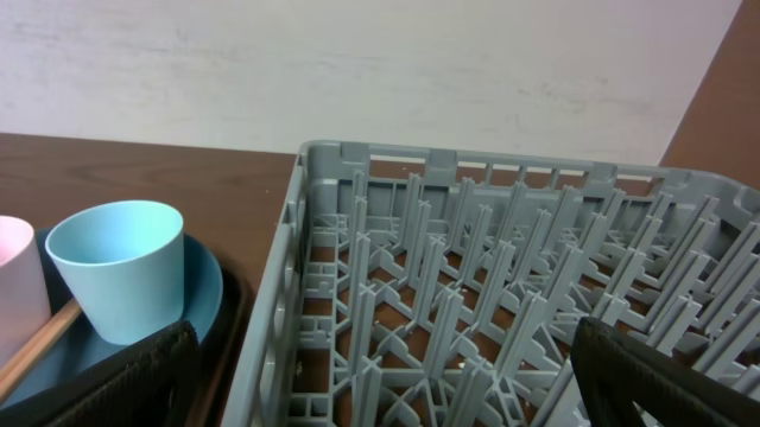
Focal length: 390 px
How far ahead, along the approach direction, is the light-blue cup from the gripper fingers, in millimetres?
Roughly 169 mm

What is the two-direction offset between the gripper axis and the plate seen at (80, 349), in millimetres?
206 mm left; 125 mm down

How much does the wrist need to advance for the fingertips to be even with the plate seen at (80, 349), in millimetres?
Roughly 127 mm

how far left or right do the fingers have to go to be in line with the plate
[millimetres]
206 mm left

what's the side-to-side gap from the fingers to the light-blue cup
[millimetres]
192 mm left

